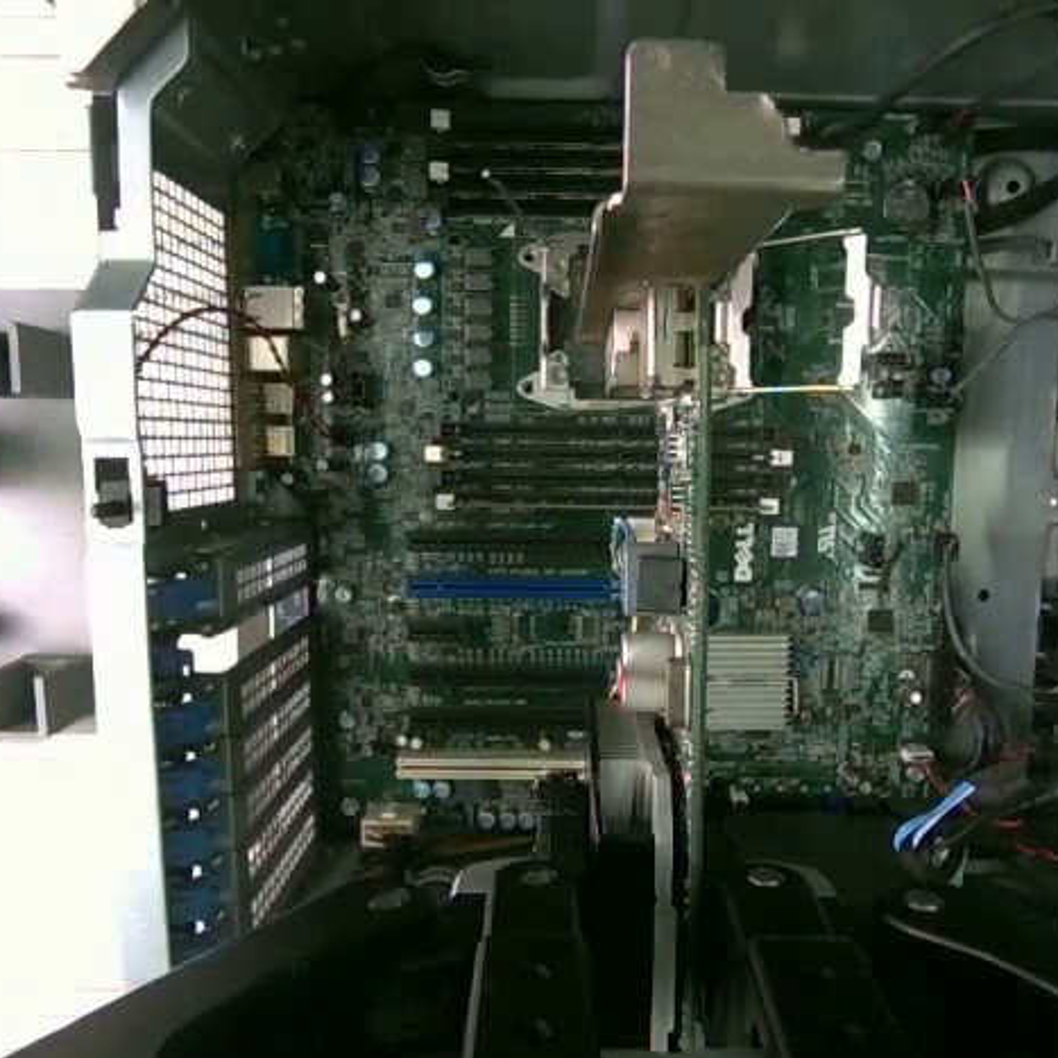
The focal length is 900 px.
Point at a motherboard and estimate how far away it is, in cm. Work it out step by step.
Pixel: (413, 259)
Opposite edges: (276, 481), (950, 443)
Apparent size = √((950 − 276)² + (481 − 443)²) = 675 px
Real size ≈ 29.7 cm
Depth = focal length × real size / apparent size = 900 × 29.7 / 675 = 39.6 cm
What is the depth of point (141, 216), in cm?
25.1
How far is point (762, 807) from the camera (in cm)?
41.6
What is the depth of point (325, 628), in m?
0.41
